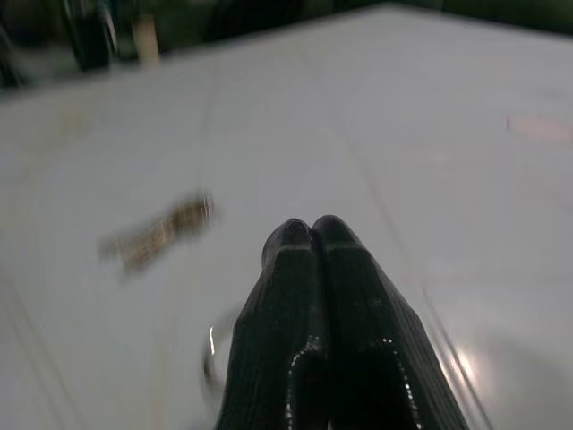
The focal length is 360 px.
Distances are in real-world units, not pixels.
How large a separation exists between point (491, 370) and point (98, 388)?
144 millimetres

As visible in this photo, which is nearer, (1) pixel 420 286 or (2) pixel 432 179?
(1) pixel 420 286

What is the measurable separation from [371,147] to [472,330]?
15.4 cm

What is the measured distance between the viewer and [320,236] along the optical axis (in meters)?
0.08

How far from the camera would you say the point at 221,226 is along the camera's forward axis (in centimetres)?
19.6

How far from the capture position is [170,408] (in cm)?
12.5

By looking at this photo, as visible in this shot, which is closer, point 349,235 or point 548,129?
point 349,235

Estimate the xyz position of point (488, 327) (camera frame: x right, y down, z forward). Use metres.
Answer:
(0.083, 0.048, 0.148)

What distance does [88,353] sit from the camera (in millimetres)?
142

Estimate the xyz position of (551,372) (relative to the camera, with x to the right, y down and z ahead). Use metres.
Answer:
(0.097, 0.059, 0.132)

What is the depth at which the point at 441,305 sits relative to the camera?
6.20 inches

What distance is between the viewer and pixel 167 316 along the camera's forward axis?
15.3 cm

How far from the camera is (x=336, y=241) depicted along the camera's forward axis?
79mm

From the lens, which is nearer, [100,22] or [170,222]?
[170,222]

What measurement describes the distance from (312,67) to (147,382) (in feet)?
1.24

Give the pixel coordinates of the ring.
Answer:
[209, 359]

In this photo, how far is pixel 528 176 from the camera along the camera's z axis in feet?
0.79

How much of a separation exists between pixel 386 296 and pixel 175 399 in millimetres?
98
